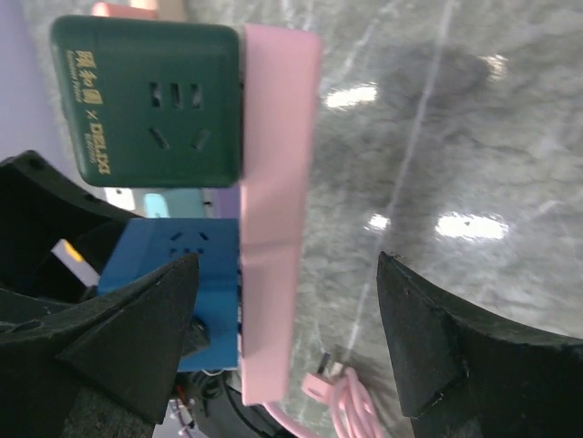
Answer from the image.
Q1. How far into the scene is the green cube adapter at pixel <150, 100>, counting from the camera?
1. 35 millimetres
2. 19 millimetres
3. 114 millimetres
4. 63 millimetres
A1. 3

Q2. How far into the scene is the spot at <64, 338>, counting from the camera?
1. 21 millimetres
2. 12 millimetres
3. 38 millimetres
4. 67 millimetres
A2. 4

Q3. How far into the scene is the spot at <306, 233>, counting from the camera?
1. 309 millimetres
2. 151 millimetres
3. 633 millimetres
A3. 1

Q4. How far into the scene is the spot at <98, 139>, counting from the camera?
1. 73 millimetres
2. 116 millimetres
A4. 2

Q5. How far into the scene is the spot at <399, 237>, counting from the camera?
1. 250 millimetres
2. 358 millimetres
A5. 1

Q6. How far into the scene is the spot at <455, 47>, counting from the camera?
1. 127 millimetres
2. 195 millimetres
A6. 2

